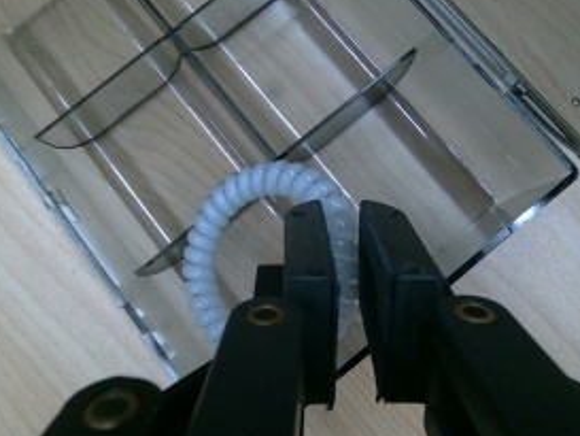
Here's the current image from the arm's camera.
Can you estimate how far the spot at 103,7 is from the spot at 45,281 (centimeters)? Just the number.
11.3

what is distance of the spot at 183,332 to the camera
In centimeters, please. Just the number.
17.4

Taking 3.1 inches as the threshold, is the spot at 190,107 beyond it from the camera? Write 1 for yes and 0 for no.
1

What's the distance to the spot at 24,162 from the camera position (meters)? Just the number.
0.138

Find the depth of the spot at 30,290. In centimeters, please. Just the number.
17.9

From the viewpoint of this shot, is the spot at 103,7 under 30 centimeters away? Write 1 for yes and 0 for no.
1

